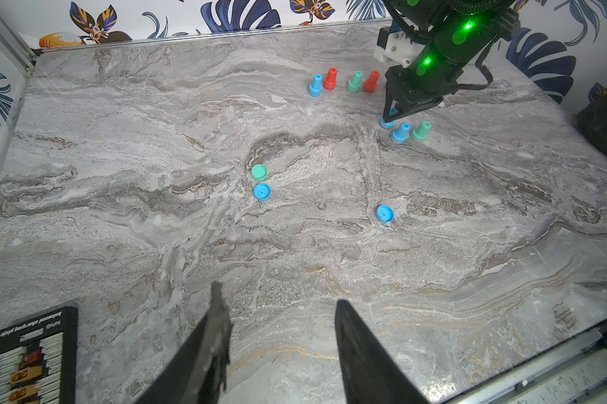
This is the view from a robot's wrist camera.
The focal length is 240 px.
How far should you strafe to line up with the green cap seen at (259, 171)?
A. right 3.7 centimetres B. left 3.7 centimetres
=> B. left 3.7 centimetres
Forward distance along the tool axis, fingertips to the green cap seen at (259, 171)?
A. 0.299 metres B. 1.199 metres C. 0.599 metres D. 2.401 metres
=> A. 0.299 metres
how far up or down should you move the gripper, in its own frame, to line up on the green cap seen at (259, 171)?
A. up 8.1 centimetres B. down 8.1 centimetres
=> B. down 8.1 centimetres
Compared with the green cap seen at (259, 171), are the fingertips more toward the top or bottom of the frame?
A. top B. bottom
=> B. bottom
